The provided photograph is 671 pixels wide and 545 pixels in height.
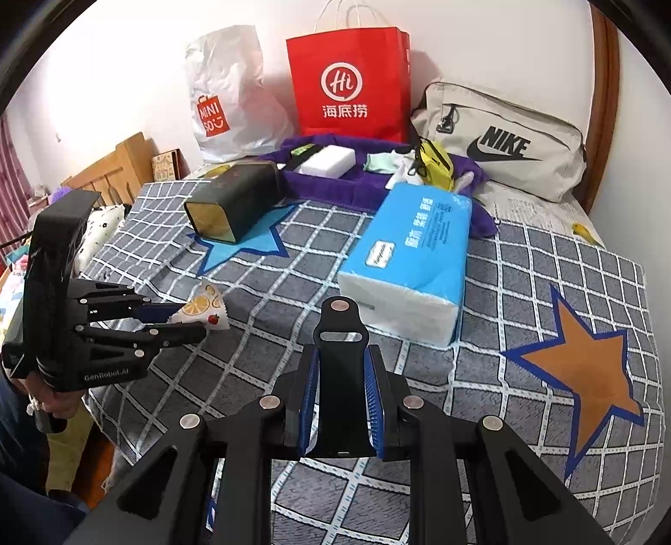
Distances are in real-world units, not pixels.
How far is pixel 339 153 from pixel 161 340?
365 mm

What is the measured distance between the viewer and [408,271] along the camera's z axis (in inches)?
6.86

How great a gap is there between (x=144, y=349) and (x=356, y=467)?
0.515 feet

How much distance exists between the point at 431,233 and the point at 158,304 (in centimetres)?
23.8

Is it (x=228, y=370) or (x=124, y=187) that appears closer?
(x=228, y=370)

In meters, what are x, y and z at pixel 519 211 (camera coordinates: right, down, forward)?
(0.287, -0.100, 0.330)

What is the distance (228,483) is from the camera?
0.137 ft

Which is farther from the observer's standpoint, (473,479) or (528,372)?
(528,372)

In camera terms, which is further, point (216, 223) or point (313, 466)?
point (216, 223)

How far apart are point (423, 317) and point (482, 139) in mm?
382

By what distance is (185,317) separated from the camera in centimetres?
19.5

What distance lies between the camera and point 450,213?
0.219 m

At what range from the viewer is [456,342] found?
0.607 ft

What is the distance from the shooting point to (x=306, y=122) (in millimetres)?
513

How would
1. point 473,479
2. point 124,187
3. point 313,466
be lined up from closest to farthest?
1. point 473,479
2. point 313,466
3. point 124,187

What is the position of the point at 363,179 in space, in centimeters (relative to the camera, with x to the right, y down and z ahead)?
(4.4, -14.7, 39.6)

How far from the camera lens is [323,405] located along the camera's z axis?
10.5 cm

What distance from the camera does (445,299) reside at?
158 mm

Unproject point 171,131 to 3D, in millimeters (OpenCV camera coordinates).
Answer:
(-603, -525, 724)

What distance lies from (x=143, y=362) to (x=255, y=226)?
0.240 meters

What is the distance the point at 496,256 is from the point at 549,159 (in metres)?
0.287

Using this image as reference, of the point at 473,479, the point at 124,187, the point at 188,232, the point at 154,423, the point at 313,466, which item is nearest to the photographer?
the point at 473,479

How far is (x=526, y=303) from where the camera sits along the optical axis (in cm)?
20.8
